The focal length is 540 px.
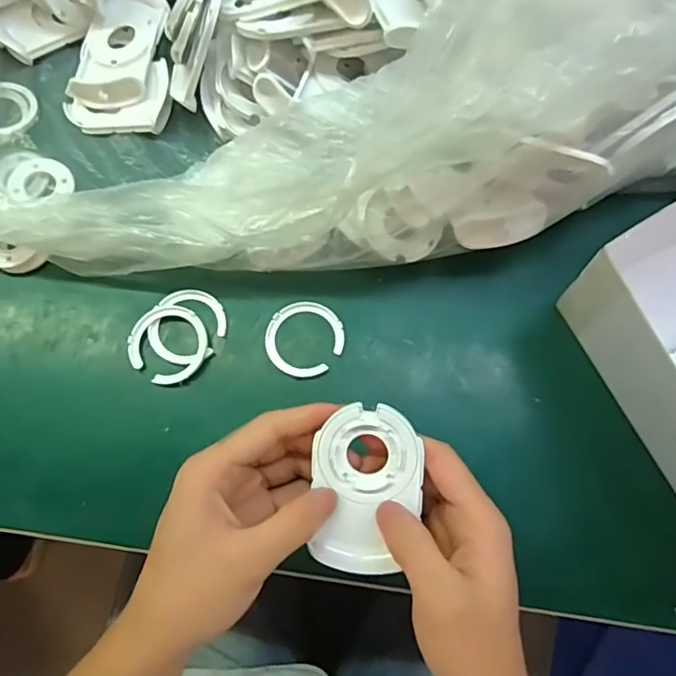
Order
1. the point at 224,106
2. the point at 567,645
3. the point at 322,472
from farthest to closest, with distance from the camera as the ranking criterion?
the point at 567,645
the point at 224,106
the point at 322,472

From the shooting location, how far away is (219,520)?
0.838 feet

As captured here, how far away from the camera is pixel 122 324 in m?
0.365

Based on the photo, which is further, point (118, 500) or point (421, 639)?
point (118, 500)

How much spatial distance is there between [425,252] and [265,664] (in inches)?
14.53

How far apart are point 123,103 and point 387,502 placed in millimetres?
346

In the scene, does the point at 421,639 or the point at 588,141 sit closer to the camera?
the point at 421,639

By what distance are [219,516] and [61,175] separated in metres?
0.285

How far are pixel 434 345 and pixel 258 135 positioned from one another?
17.6 cm

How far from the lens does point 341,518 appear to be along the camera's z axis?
279mm

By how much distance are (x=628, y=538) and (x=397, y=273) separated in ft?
0.721

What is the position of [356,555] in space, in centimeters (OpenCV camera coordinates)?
(1.0, 11.1, 27.6)

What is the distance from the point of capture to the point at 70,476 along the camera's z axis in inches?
13.10

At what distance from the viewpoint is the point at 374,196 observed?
0.347 metres

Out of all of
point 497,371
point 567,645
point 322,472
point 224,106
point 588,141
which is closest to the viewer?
point 322,472

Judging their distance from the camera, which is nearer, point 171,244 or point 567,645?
point 171,244

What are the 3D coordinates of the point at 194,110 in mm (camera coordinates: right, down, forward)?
(-105, -166, 395)

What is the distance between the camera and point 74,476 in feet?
1.092

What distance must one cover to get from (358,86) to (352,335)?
155 millimetres

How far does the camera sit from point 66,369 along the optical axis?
352 mm

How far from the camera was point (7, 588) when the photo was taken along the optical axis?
106.5 centimetres

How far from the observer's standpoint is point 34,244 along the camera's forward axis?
1.140 feet

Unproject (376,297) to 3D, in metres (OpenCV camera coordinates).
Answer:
(0.027, -0.028, 0.370)
